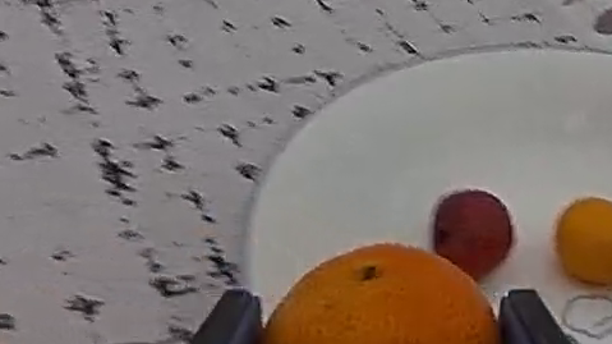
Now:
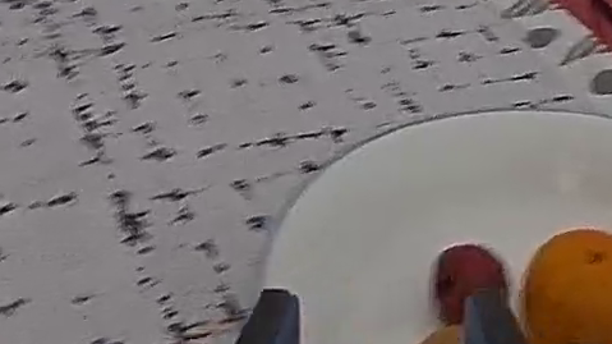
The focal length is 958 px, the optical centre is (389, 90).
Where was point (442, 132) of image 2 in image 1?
[441, 74]
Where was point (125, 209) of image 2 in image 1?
[109, 158]
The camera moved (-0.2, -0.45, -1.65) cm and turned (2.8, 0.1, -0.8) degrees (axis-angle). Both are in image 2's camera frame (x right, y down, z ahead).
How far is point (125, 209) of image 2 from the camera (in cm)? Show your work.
Match in image 1: (109, 158)
Lens distortion: too large to triangulate
Estimated depth ≈ 30.7 cm
